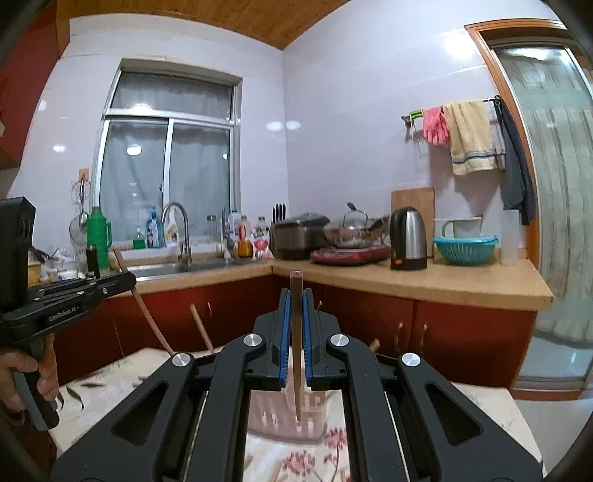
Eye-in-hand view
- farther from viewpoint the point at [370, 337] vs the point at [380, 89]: The point at [380, 89]
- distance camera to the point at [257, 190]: 68.1 inches
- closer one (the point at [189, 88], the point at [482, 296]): The point at [482, 296]
